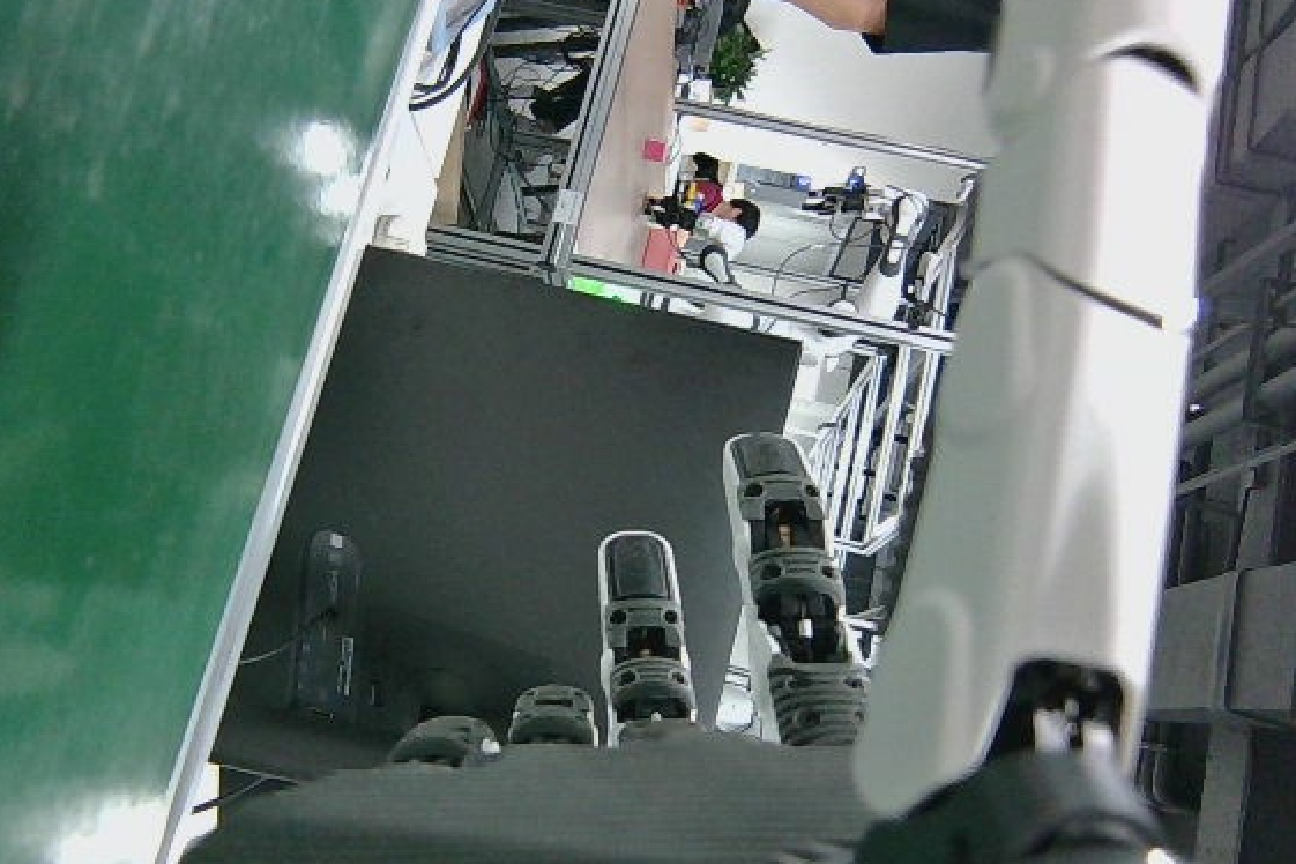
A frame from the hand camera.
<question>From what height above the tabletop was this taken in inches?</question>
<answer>It's 3.0 in up.</answer>
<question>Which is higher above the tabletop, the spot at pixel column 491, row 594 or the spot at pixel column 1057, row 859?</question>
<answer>The spot at pixel column 1057, row 859 is higher.</answer>
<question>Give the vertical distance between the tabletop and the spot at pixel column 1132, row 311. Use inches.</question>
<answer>It's 4.4 in up.</answer>
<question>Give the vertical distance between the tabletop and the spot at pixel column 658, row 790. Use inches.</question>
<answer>It's 3.5 in up.</answer>
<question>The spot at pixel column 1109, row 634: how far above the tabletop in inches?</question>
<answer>Its height is 4.5 in.</answer>
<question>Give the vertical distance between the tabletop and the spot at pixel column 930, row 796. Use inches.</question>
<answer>Its height is 4.1 in.</answer>
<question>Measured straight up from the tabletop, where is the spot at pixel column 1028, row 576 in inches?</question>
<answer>It's 4.2 in up.</answer>
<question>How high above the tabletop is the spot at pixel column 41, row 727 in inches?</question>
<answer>Its height is 0.0 in.</answer>
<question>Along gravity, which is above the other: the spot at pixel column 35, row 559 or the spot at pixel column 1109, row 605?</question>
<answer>It's the spot at pixel column 1109, row 605.</answer>
